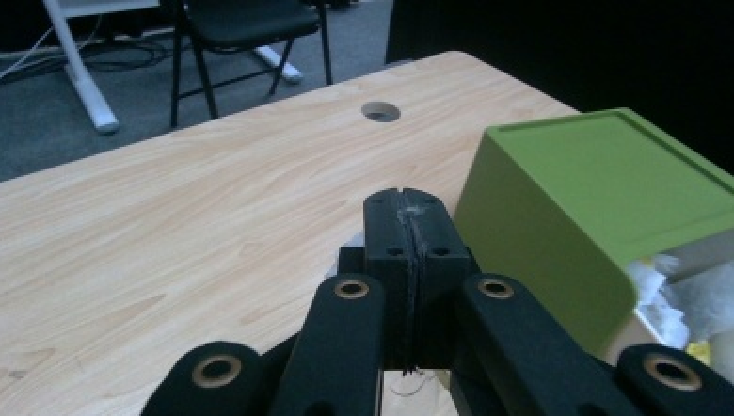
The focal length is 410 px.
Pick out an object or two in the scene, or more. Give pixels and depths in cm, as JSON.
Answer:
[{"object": "chair", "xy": [236, 14], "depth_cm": 112.0}, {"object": "green lid", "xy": [601, 183], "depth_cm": 24.8}]

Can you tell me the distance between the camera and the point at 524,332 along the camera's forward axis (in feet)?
0.206

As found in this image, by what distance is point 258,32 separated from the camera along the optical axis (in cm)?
108.4

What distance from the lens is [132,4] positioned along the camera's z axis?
159.9 centimetres

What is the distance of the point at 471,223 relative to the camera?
0.996 ft

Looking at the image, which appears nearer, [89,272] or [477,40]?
[89,272]

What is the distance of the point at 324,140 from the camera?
461 mm

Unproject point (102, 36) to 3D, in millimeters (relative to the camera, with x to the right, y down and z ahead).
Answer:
(-1181, -765, 1798)

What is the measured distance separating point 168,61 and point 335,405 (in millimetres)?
2063

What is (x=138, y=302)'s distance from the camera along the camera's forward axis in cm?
29.4

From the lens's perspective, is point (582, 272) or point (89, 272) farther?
point (89, 272)

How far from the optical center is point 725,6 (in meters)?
0.689

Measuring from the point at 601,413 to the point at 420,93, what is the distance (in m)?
0.548

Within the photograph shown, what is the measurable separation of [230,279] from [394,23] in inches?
54.17

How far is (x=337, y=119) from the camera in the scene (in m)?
0.495

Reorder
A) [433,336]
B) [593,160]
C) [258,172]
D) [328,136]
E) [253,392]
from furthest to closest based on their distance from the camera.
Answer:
[328,136] → [258,172] → [593,160] → [433,336] → [253,392]

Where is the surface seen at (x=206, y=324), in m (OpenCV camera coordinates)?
(-0.114, 0.083, 0.287)

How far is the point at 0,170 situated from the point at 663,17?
1738mm
